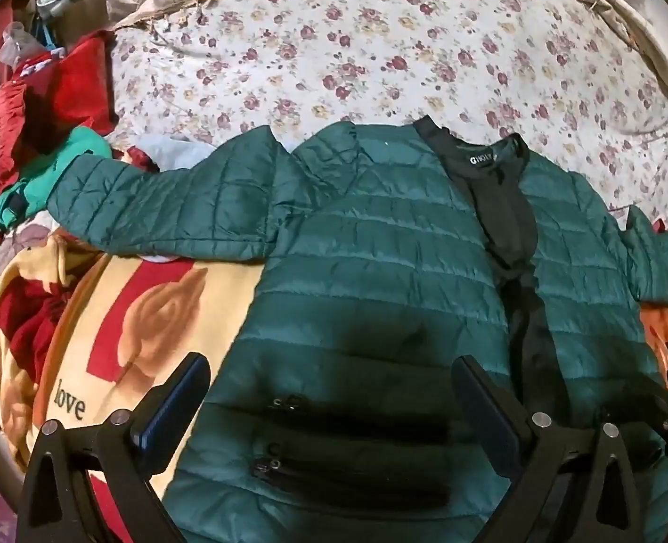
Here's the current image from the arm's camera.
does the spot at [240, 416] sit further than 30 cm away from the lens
No.
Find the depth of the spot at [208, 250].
Roughly 25.0 cm.
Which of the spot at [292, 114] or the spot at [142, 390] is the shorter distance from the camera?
The spot at [142, 390].
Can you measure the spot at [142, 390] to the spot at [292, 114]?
Roughly 41.1 cm.
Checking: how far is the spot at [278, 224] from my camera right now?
Roughly 26.2 cm.
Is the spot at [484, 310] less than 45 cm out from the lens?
Yes.
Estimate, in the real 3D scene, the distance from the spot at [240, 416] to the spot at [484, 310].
Roughly 20.0 cm.
